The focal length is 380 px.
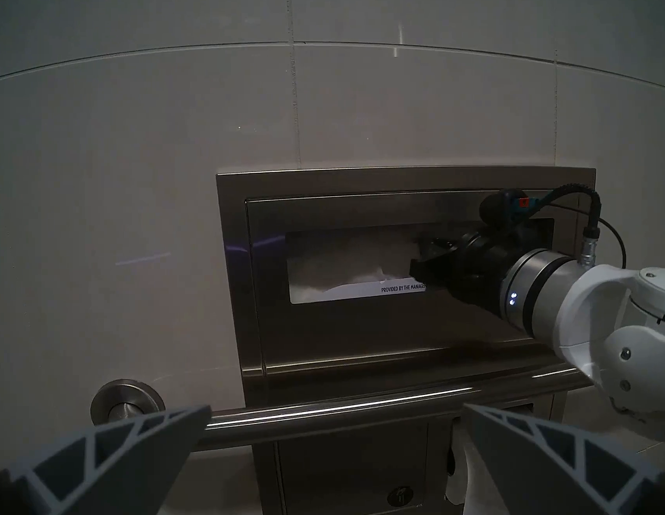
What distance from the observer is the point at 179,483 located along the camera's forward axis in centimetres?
41.4

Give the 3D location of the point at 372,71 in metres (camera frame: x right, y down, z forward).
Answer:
(0.040, -0.185, 0.382)

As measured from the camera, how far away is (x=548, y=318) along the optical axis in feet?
0.88

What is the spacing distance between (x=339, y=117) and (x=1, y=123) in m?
0.33

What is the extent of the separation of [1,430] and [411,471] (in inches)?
20.38

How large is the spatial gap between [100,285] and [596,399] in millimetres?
682

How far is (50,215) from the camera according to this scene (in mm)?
347

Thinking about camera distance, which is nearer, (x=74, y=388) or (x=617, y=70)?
(x=74, y=388)

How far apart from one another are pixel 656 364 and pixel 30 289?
0.52 metres

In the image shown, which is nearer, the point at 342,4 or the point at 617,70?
the point at 342,4

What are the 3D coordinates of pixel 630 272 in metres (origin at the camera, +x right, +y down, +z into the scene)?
(0.200, 0.006, 0.233)

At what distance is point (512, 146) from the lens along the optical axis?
42.2 cm

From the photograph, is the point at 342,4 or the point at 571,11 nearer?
the point at 342,4

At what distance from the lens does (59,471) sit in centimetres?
6.1

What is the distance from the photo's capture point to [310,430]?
361 mm

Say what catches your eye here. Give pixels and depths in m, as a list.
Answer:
- toilet seat cover [354,291]: 0.421 m
- dispenser [376,341]: 0.429 m

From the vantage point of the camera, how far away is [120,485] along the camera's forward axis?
2.50 inches

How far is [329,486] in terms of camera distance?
44.1 centimetres
